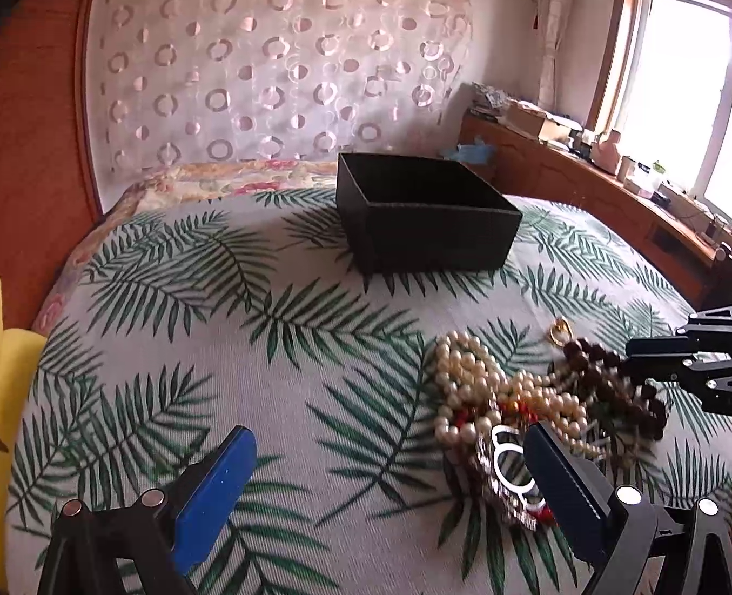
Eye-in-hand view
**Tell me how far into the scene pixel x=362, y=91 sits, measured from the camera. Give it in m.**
1.785 meters

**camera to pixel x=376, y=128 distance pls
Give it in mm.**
1961 millimeters

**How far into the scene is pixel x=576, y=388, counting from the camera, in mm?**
172 millimeters

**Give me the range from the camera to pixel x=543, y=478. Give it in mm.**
82 millimeters

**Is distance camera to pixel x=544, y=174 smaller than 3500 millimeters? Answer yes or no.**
yes

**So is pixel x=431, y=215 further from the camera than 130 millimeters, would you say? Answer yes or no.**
yes

